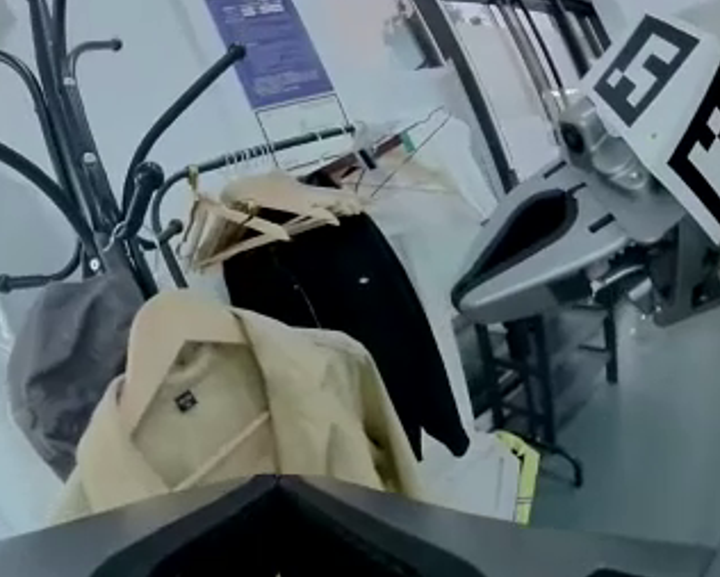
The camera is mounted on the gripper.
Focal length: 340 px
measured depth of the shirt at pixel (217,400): 28.4 centimeters
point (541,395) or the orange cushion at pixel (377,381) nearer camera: no orange cushion in this image
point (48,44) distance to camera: 22.3 centimeters
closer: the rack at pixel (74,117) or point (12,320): the rack at pixel (74,117)
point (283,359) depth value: 31.5 centimeters
